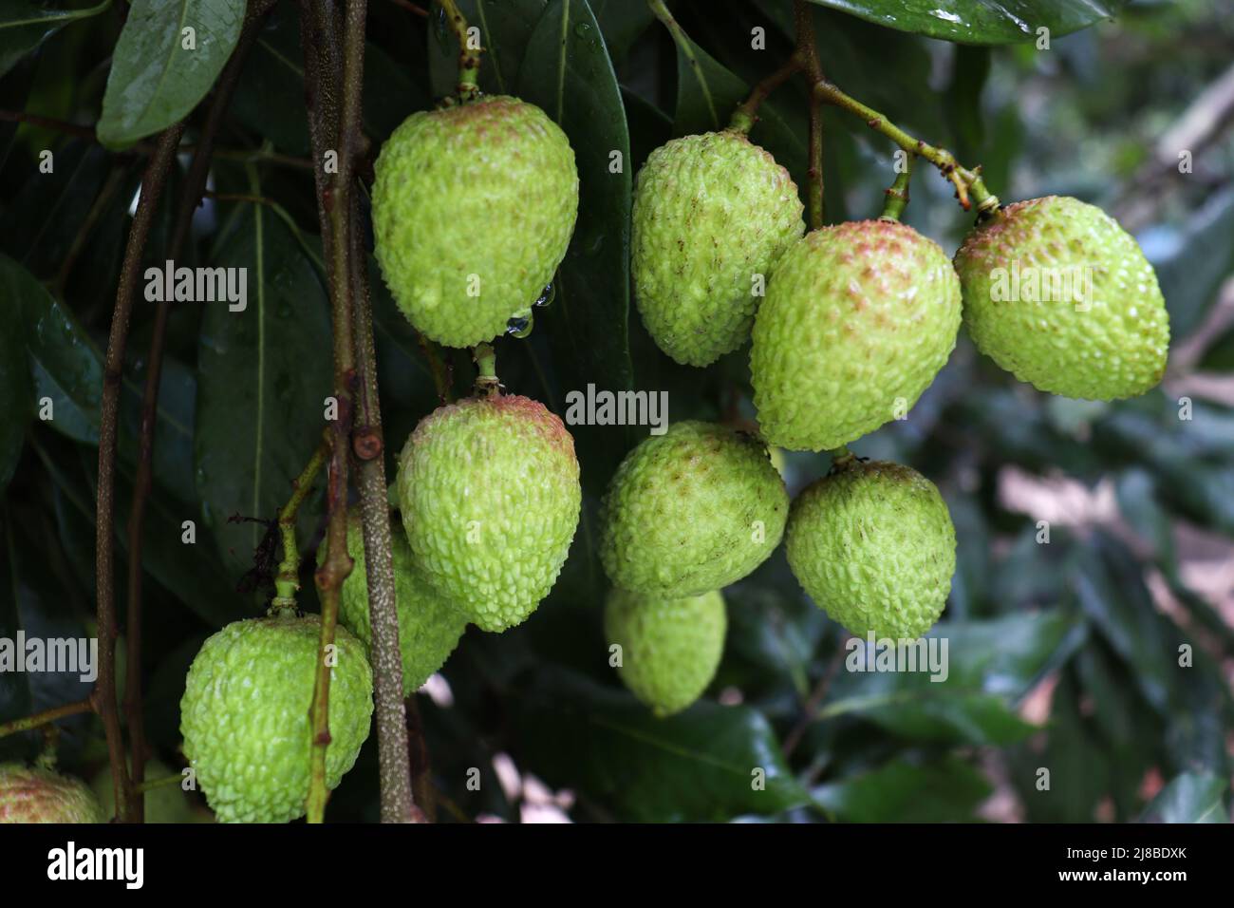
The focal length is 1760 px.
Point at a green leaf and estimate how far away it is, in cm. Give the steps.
Location: (260, 383)
Edges: (234, 576), (279, 220)
Size in pixels = sqrt((279 - 234)^2 + (576 - 220)^2) = 359 px
Real size ≈ 5.8 cm
Distance from the camera = focal length * real size / size in pixels = 1760 * 5.8 / 359 = 28.4 cm
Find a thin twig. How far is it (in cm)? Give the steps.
Location: (106, 454)
Edges: (116, 809), (171, 127)
Size in pixels = sqrt((171 - 116)^2 + (809 - 127)^2) = 684 px
Real size ≈ 9.9 cm
Distance from the camera = focal length * real size / size in pixels = 1760 * 9.9 / 684 = 25.5 cm
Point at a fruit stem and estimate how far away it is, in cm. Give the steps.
Location: (914, 146)
Edges: (815, 82), (996, 205)
Size in pixels = sqrt((996 - 815)^2 + (205 - 82)^2) = 219 px
Real size ≈ 3.2 cm
Distance from the camera = focal length * real size / size in pixels = 1760 * 3.2 / 219 = 25.7 cm
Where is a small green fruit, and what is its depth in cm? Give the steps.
Location: (474, 214)
Edges: (439, 342), (506, 98)
Size in pixels = sqrt((506 - 439)^2 + (342 - 98)^2) = 253 px
Real size ≈ 3.5 cm
Distance from the camera = focal length * real size / size in pixels = 1760 * 3.5 / 253 = 24.3 cm
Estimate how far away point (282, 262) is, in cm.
29.6
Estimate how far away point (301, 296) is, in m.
0.294
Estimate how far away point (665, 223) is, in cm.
26.0
